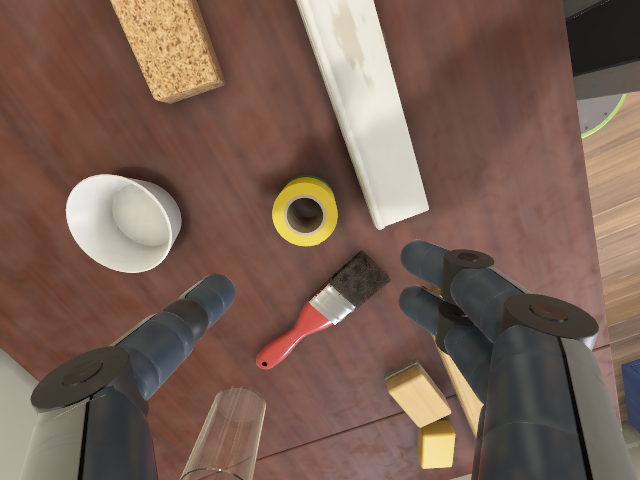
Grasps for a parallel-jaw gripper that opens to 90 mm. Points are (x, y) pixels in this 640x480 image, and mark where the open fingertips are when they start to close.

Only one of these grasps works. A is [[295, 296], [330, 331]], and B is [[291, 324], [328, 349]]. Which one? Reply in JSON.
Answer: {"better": "A", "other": "off_balance"}

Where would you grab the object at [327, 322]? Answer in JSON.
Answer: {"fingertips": [[295, 301], [330, 330]]}

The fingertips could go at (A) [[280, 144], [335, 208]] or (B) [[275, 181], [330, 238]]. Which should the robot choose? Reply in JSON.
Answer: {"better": "B", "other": "finger_hits_object"}

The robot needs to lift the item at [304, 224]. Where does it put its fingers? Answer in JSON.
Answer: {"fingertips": [[266, 199], [345, 216]]}

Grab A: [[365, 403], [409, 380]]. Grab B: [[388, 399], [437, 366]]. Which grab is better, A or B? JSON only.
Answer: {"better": "B", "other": "finger_hits_object"}

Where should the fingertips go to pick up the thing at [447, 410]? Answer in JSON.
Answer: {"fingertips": [[383, 389], [443, 379]]}

